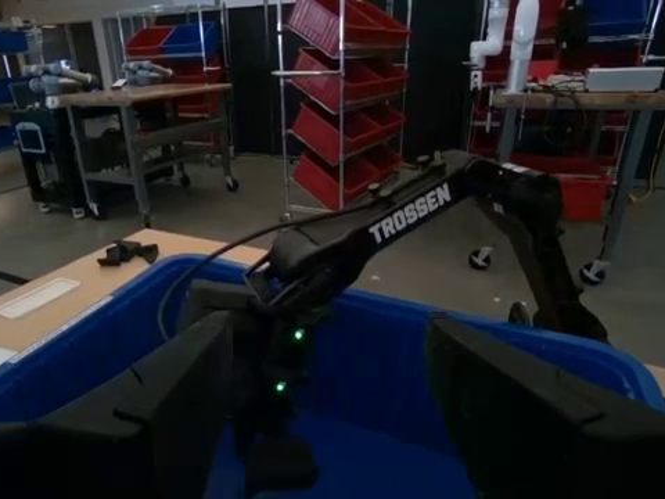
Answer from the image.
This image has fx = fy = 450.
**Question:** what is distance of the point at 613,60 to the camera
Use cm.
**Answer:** Approx. 346.8 cm

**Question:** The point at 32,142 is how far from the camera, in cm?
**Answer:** Approx. 338.8 cm

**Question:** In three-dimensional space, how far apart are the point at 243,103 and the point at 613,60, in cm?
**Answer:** Approx. 341.0 cm

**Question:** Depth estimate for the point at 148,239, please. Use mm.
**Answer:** Approx. 1303 mm

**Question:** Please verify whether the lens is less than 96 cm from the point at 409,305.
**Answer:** Yes

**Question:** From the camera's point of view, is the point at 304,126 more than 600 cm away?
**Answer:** No

